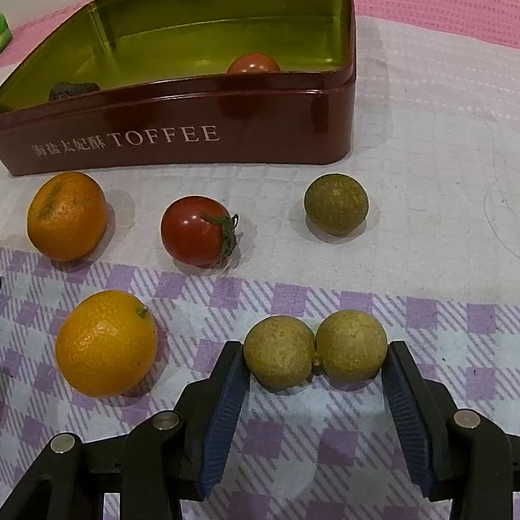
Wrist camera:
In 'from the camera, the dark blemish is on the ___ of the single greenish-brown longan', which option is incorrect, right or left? right
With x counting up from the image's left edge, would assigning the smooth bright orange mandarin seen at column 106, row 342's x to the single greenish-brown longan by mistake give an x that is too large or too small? too small
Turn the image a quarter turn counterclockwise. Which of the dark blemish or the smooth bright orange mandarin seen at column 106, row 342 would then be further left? the dark blemish
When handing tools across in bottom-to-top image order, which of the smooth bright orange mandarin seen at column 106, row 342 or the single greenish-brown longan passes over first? the smooth bright orange mandarin
